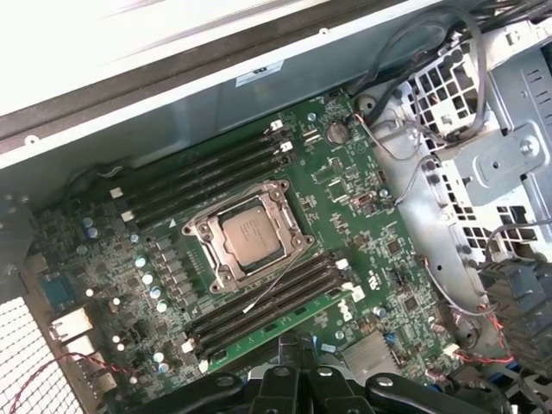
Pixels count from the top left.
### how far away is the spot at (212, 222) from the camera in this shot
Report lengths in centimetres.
Looking through the camera, the spot at (212, 222) is about 28.9 cm away.

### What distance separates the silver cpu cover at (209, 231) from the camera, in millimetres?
The z-distance from the camera to the silver cpu cover at (209, 231) is 290 mm.

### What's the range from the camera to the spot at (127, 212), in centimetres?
From the lens, the spot at (127, 212) is about 26.5 cm away.

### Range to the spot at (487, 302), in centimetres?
The camera is separated from the spot at (487, 302) by 36.4 cm.

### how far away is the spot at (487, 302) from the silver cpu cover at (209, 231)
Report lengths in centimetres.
The direct distance between the silver cpu cover at (209, 231) and the spot at (487, 302) works out to 30.5 cm.

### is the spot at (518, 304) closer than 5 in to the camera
no

